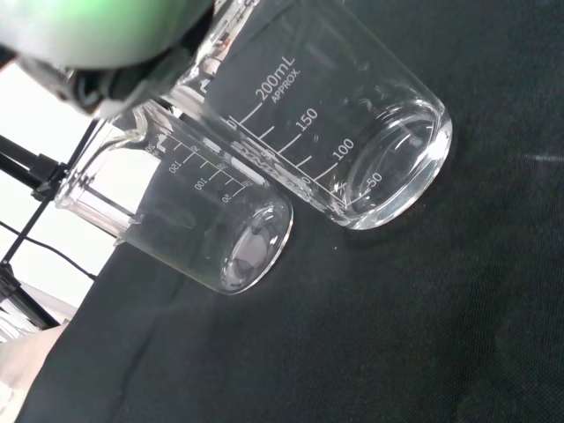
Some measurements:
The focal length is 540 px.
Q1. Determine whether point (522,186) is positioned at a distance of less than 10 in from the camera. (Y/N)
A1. Y.

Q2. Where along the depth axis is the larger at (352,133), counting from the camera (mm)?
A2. Approximately 189 mm.

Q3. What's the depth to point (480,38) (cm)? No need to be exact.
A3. Approximately 23 cm.

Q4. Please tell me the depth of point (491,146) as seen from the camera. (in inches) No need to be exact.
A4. Approximately 7 in.

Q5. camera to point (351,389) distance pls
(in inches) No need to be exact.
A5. Approximately 7 in.

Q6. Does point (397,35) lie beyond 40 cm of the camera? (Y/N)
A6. N.

